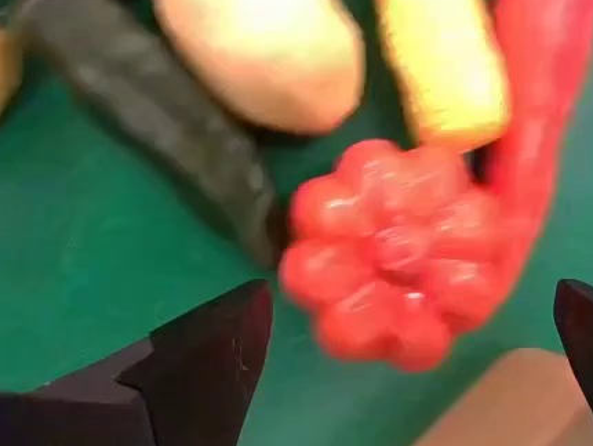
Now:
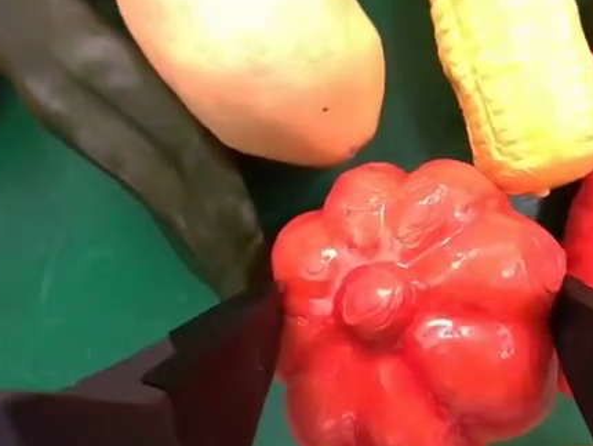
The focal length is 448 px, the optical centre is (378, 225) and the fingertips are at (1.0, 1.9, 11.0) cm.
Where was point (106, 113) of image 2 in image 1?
[142, 94]
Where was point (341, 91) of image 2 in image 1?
[334, 72]
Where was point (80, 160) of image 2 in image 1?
[103, 140]
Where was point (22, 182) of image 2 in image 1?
[43, 163]
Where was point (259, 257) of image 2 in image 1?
[275, 209]
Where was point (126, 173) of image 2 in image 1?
[161, 140]
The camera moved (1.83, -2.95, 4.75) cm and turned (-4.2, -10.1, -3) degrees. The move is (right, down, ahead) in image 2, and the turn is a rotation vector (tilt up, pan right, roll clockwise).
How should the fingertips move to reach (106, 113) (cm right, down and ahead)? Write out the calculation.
Match in image 1: (142, 94)
Lens distortion: small
Corrected for the turn = (142, 94) rotated by (4.2, 10.1, 3) degrees = (238, 59)
Parallax in x = 238 - 106 = 132 px
Pixels from centre = 238 - 378 = -140 px
Depth = (focal length * move right - pixels from centre * move ahead) / parallax = (448 * 1.83 - (-140) * 4.75) / 132 = (819.84 - (-665)) / 132 = 1484.84 / 132 = 11.2 cm
Right of the camera = (x - centre x) * depth / focal length = (106 - 378) * 11.2 / 448 = -6.8 cm
Down from the camera = (y - centre y) * depth / focal length = (113 - 225) * 11.2 / 448 = -2.8 cm
Offset = (right, down, depth) - fingertips = (-6.8, -2.8, 11.2) - (1.0, 1.9, 11.0) = (-7.8, -4.7, 0.2) cm
Between the fingers? no
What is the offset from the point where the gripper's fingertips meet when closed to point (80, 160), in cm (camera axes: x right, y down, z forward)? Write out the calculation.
Match in image 1: (103, 140)
Lens distortion: small
Corrected for the turn = (103, 140) rotated by (4.2, 10.1, 3) degrees = (204, 103)
Parallax in x = 204 - 80 = 124 px
Pixels from centre = 204 - 378 = -174 px
Depth = (focal length * move right - pixels from centre * move ahead) / parallax = (448 * 1.83 - (-174) * 4.75) / 124 = (819.84 - (-826.5)) / 124 = 1646.34 / 124 = 13.3 cm
Right of the camera = (x - centre x) * depth / focal length = (80 - 378) * 13.3 / 448 = -8.8 cm
Down from the camera = (y - centre y) * depth / focal length = (160 - 225) * 13.3 / 448 = -1.9 cm
Offset = (right, down, depth) - fingertips = (-8.8, -1.9, 13.3) - (1.0, 1.9, 11.0) = (-9.8, -3.8, 2.3) cm
Between the fingers? no
